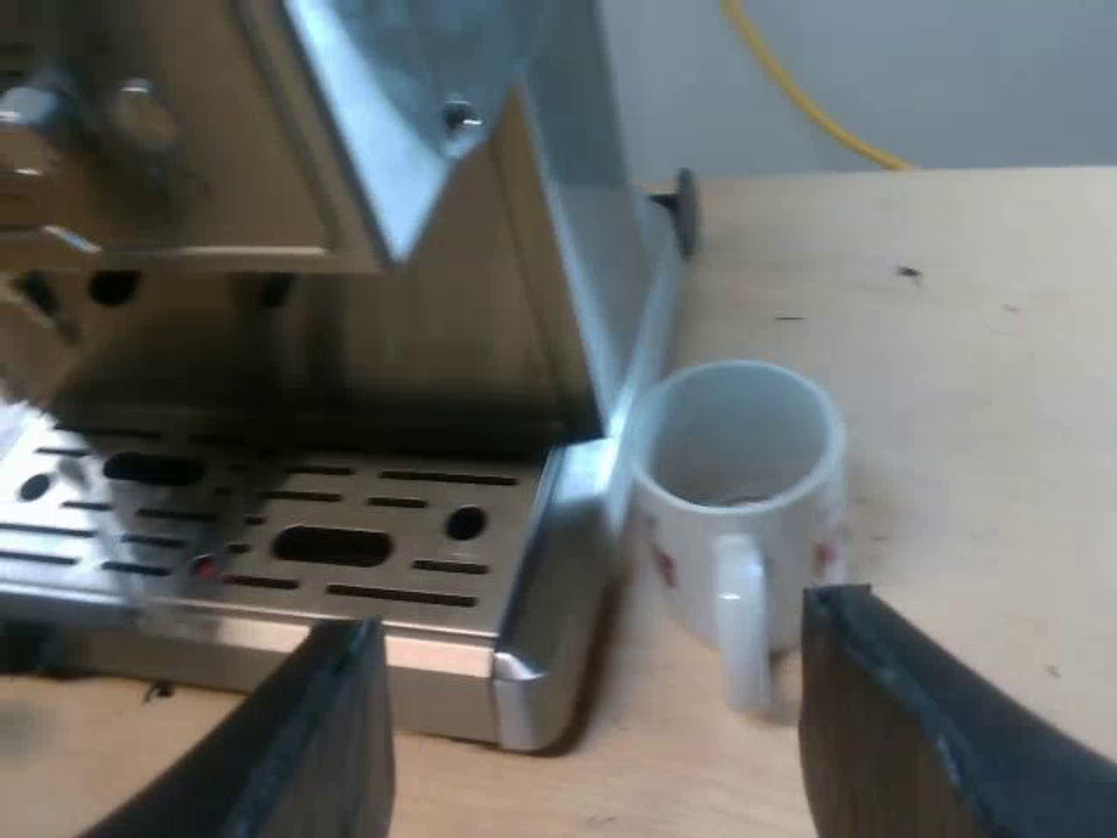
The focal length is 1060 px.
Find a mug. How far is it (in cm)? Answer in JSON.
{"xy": [742, 472], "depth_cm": 46.1}
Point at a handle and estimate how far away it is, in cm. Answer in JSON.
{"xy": [746, 620], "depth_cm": 37.0}
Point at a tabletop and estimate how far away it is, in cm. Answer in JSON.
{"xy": [976, 315], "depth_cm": 56.3}
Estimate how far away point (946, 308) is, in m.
0.570
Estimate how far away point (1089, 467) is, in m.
0.483
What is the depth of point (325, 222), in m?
0.279
